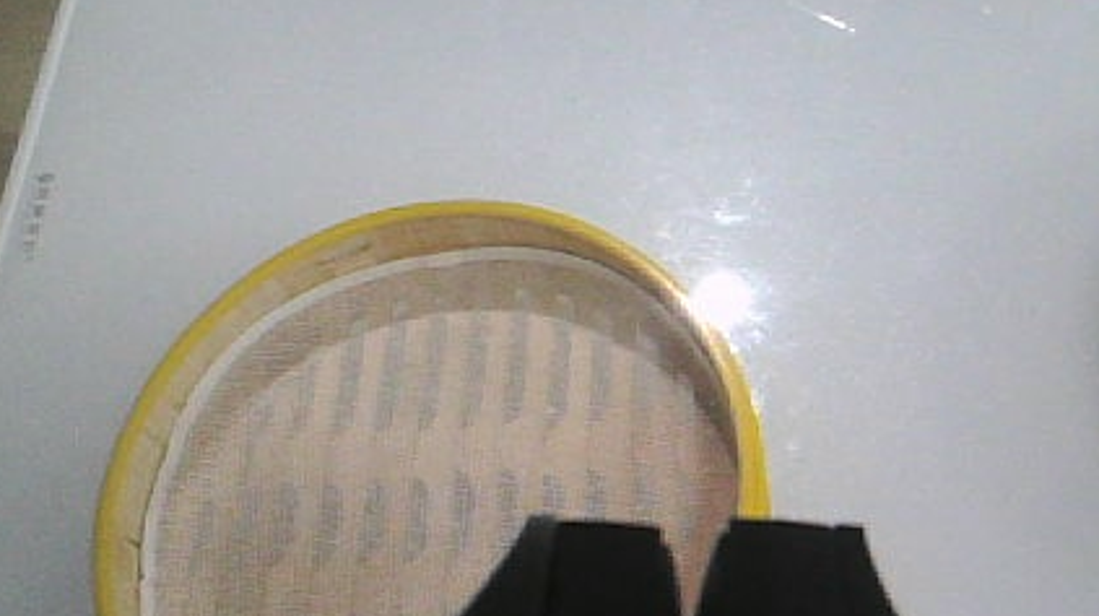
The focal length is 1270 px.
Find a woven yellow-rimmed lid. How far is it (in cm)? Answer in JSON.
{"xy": [437, 372], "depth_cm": 48.5}
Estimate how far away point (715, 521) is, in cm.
44.4
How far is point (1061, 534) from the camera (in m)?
0.457
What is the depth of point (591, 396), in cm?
47.2
